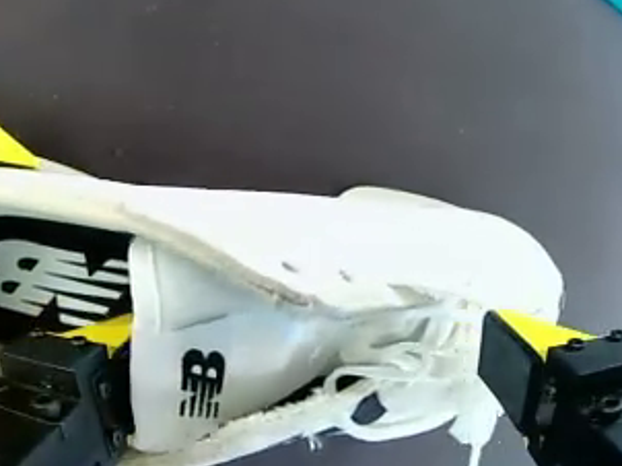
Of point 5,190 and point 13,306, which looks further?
point 13,306

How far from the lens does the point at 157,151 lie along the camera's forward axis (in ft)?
0.56

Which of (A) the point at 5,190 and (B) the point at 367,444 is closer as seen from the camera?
(A) the point at 5,190

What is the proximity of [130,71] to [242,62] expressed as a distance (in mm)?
50

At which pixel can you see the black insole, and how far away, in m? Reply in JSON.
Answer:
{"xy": [33, 269], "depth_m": 0.120}

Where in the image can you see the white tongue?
[194, 372]

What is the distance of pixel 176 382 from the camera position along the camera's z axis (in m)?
0.10

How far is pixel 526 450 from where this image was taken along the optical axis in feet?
0.89

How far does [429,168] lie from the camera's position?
8.70 inches

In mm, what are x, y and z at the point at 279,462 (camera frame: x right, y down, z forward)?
(-17, 118, 199)

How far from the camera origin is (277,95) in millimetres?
189

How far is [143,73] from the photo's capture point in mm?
166

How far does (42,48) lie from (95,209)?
0.11m

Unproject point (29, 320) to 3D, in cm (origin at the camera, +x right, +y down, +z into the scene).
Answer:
(-9.6, 3.4, 12.5)

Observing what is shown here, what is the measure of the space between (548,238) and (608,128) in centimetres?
12.5

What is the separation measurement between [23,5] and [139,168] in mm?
94

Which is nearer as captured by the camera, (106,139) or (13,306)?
(13,306)

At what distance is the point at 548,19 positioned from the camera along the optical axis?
10.19 inches

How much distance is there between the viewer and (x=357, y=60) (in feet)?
0.67
